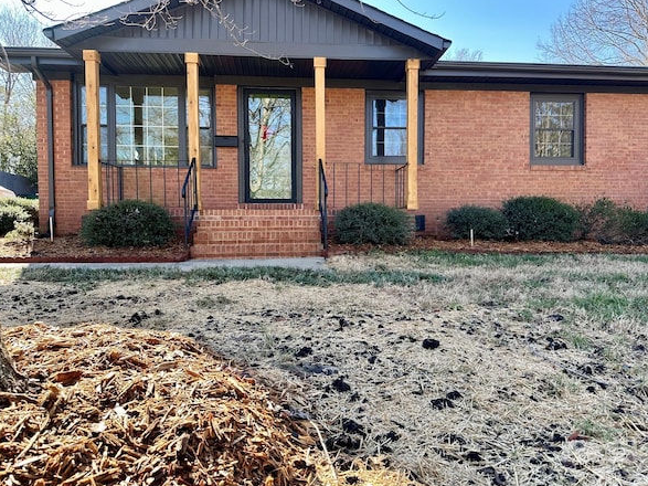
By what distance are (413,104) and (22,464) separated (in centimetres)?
779

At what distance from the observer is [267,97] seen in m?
9.73

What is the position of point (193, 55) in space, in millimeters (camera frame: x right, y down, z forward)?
(-2080, -2990, 7650)

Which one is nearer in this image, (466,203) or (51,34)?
(51,34)

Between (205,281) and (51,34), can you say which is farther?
(51,34)

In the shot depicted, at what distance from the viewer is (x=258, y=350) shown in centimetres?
279

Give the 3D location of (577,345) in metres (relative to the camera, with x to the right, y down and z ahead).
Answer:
(1.56, 0.63, 2.96)

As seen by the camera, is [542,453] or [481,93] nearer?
[542,453]

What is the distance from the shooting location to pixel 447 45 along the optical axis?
308 inches

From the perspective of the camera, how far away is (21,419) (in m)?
1.51

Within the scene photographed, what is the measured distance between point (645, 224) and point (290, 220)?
264 inches

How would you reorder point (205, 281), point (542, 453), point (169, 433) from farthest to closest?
point (205, 281)
point (542, 453)
point (169, 433)

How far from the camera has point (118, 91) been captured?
9324 millimetres

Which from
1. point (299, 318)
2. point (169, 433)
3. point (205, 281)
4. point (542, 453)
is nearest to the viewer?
point (169, 433)

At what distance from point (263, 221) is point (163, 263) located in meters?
1.89

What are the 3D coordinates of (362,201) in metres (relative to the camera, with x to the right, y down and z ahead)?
(0.79, -0.84, 9.74)

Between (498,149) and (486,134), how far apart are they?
419 mm

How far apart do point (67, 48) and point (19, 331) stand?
6.69 metres

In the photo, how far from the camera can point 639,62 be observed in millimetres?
20182

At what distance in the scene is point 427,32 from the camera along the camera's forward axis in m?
7.77

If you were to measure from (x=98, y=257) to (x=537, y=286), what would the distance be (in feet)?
18.8

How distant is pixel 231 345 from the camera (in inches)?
113

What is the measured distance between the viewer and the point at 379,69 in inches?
352
